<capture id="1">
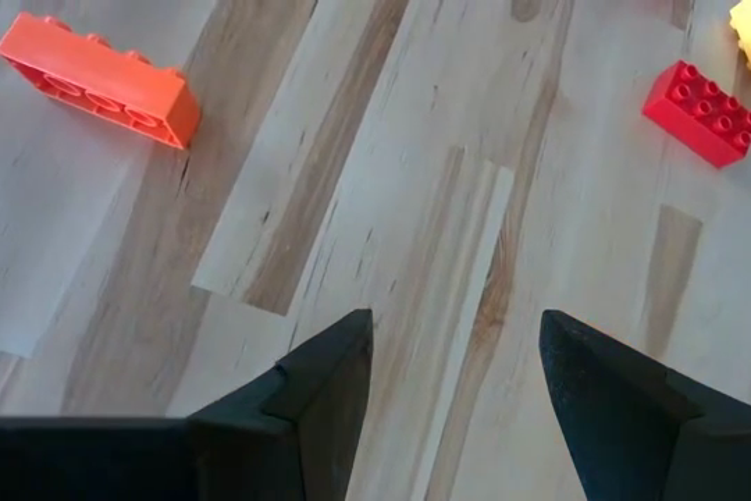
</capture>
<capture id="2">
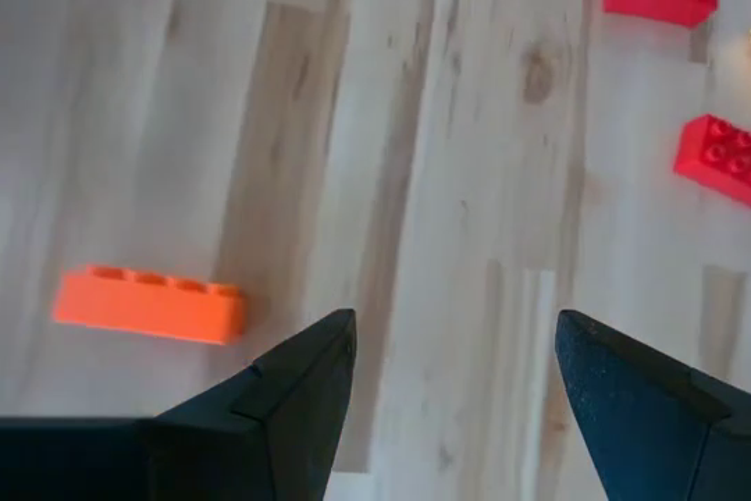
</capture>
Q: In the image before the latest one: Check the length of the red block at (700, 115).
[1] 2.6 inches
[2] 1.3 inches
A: 1
